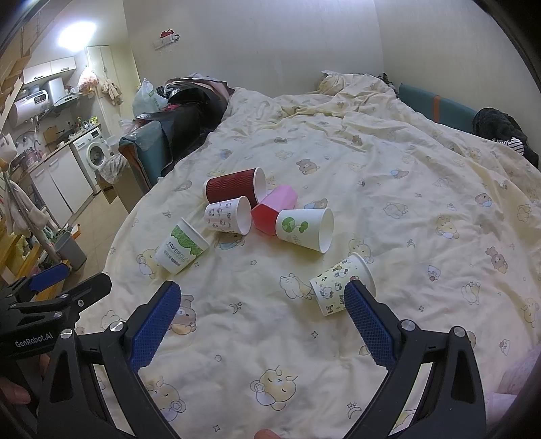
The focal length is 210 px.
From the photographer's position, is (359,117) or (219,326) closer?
(219,326)

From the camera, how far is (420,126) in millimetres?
601

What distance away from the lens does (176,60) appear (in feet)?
3.83

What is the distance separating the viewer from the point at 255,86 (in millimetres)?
1356

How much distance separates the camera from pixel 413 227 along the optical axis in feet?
1.03

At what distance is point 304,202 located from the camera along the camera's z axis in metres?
0.43

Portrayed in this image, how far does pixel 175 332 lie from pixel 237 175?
0.32m

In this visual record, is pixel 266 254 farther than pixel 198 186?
No

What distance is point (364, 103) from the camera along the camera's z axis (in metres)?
0.93

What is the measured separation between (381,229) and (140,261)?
454mm

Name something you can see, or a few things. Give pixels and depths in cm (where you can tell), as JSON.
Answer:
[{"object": "bed", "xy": [423, 162], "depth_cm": 46.4}, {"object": "animal-print cup", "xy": [342, 285]}]

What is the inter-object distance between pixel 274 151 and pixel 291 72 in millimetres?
1136

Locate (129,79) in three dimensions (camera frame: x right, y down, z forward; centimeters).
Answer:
(-216.4, -236.5, 224.4)

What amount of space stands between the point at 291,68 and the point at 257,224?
149.8 cm

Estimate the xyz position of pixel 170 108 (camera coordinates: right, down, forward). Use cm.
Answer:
(-50.4, -64.2, 94.3)

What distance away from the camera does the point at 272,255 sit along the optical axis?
0.34 metres

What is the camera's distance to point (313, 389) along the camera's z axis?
0.570 ft

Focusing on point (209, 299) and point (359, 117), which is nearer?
point (209, 299)
